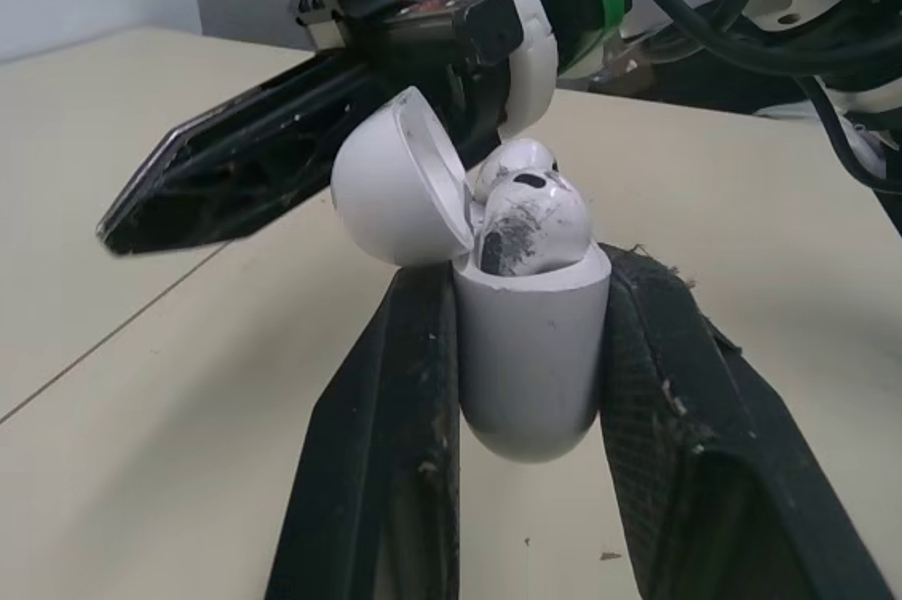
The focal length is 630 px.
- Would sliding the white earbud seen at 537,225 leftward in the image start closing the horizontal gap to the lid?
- yes
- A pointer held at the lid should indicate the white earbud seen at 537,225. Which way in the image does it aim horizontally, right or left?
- right
